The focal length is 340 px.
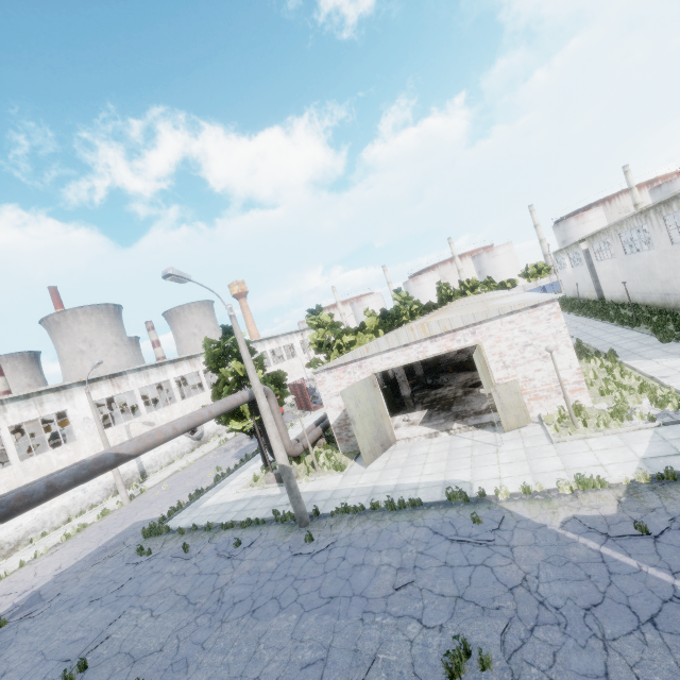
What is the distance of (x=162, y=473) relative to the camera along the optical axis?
3055 centimetres

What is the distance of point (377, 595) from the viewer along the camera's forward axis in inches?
336

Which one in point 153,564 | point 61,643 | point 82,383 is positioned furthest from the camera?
point 82,383

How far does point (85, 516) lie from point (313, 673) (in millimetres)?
25929

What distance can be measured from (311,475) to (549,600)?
12560mm

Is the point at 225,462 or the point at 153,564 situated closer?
the point at 153,564

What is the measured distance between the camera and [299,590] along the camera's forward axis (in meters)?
9.69

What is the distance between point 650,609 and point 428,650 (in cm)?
410

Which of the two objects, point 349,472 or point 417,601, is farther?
point 349,472

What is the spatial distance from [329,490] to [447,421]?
7.55m

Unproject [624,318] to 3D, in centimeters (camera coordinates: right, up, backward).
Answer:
(2362, 181, -2825)

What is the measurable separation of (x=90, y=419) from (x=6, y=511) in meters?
23.6

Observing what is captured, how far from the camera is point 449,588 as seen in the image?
8.02 m

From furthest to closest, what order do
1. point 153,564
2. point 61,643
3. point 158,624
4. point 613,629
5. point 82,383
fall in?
point 82,383 → point 153,564 → point 61,643 → point 158,624 → point 613,629

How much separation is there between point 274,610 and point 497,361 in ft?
42.7

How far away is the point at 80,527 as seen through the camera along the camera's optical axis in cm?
2211

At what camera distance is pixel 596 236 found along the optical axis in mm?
35969

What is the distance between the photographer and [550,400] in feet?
50.3

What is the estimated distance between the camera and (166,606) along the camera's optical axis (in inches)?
436

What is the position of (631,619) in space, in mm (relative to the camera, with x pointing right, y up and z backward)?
(5194, -4986, -6055)

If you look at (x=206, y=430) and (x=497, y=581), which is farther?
(x=206, y=430)

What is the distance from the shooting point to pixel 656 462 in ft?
32.4

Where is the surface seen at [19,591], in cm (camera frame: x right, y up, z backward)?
(-1496, -1174, -1588)
